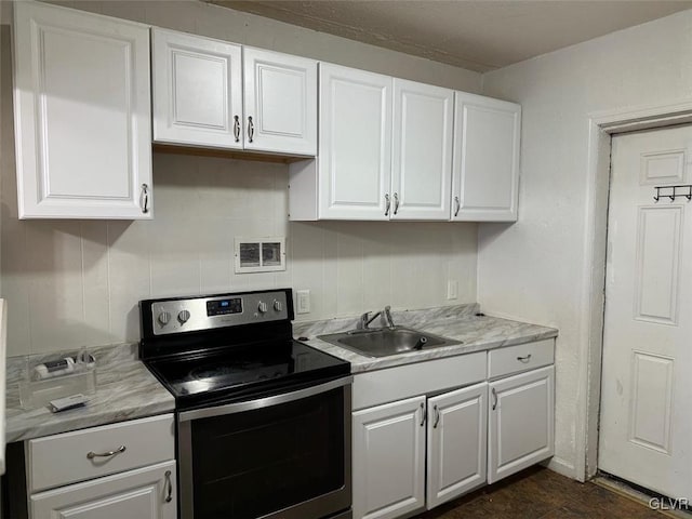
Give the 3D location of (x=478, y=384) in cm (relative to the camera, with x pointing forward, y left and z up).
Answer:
(241, -66, -63)

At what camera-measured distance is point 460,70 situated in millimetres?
3000

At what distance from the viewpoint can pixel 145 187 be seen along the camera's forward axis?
5.79 ft

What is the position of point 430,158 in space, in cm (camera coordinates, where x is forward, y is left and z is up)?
(247, -44, 52)

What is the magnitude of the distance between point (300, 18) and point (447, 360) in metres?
1.78

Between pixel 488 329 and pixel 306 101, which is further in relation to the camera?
pixel 488 329

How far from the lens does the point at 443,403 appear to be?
2.27 meters

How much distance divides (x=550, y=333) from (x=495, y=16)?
1.68 meters

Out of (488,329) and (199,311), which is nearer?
(199,311)

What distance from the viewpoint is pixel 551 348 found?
8.98 ft

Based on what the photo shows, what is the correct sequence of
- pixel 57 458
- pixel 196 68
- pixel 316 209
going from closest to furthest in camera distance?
pixel 57 458 → pixel 196 68 → pixel 316 209

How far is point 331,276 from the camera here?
257cm

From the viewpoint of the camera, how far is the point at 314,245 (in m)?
2.51

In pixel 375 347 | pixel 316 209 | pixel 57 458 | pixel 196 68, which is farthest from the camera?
pixel 375 347

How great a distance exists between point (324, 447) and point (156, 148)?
139 centimetres

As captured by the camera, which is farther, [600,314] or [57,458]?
[600,314]

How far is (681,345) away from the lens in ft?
7.73

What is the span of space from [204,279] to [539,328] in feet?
6.12

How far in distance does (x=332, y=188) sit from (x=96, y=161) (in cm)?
95

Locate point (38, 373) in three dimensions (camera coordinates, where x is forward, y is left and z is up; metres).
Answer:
(1.72, 1.10, -0.41)

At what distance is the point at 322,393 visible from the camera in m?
1.88

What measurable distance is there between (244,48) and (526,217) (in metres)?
1.87

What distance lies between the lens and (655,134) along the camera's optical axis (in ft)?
7.91
